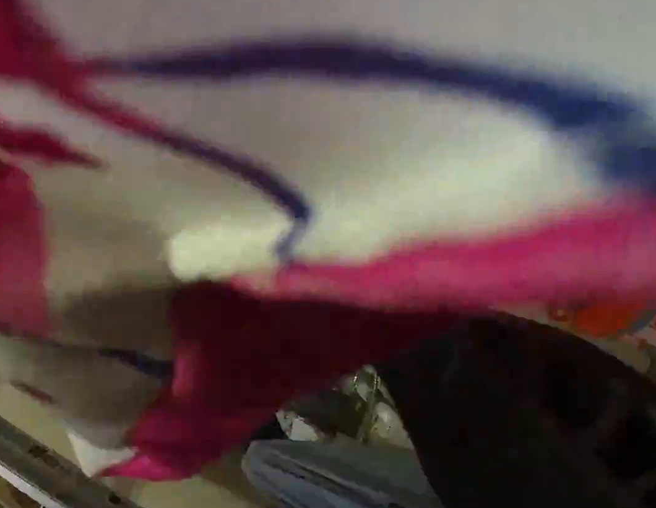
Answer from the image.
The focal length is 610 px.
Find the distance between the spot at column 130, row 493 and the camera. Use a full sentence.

The camera depth at the spot at column 130, row 493 is 137 cm.

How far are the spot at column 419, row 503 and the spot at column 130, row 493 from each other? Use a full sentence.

The estimated distance from the spot at column 130, row 493 to the spot at column 419, row 503 is 63 cm.

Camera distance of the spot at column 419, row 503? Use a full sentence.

Looking through the camera, the spot at column 419, row 503 is about 121 cm away.

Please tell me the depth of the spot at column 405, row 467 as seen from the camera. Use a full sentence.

The distance between the lens and the spot at column 405, row 467 is 128 cm.

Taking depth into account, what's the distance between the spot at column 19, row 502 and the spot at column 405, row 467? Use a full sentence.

The Euclidean distance from the spot at column 19, row 502 to the spot at column 405, row 467 measures 83 cm.

